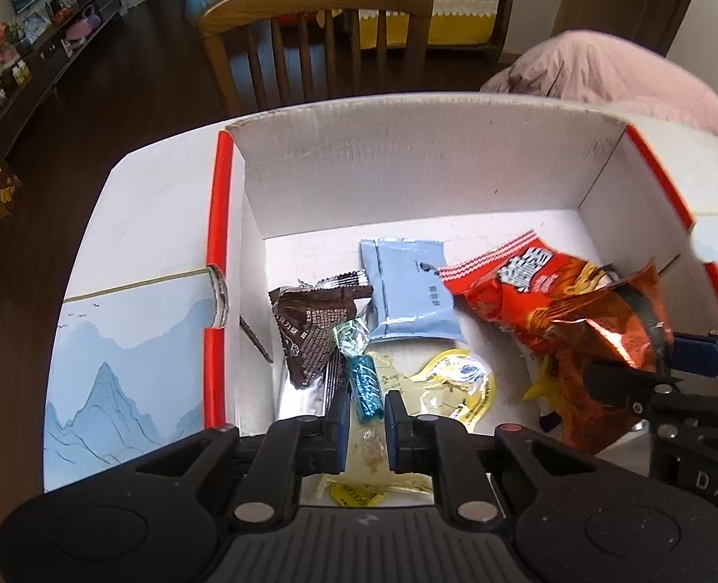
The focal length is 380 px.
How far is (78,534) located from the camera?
0.04 m

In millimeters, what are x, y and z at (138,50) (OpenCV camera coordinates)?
(-1647, -1821, 2057)

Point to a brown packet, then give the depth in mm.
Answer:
(315, 326), 193 mm

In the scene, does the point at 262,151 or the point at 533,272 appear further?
the point at 533,272

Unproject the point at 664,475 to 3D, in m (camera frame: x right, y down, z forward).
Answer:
(0.097, 0.057, 0.080)

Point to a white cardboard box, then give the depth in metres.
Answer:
(412, 163), 0.241 metres

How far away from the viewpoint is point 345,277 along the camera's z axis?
9.80 inches

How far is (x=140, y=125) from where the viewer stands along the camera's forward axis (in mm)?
1547

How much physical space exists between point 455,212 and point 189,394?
23.8cm

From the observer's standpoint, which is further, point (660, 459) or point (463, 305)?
point (463, 305)

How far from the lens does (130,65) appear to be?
192.6cm

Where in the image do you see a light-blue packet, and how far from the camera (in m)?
(407, 295), 0.239 m

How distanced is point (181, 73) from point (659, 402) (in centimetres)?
241.6

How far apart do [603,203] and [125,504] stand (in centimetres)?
33.9

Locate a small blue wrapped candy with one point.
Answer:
(366,387)

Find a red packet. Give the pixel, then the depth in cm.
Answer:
(498, 285), 21.9 cm

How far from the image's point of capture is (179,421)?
8.72 inches

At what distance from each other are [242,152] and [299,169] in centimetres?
3.9

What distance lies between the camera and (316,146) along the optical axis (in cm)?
21.7

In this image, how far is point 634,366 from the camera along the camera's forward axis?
0.13 meters

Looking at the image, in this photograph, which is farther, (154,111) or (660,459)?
(154,111)

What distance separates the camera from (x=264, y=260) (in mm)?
270

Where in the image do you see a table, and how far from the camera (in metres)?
(117,326), 0.253 metres
